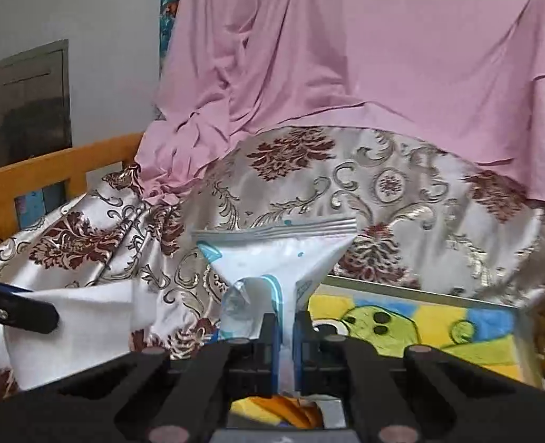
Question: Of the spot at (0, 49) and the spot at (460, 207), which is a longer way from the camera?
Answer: The spot at (0, 49)

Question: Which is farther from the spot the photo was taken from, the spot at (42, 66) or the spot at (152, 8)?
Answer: The spot at (42, 66)

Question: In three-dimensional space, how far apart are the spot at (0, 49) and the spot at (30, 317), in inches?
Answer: 76.6 inches

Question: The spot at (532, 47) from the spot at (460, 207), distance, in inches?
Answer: 19.6 inches

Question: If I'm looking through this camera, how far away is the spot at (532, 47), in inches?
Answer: 26.5 inches

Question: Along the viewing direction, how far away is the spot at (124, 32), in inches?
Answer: 47.1 inches

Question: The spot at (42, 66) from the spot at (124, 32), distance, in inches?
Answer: 19.2 inches

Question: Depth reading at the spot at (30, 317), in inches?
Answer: 7.0 inches

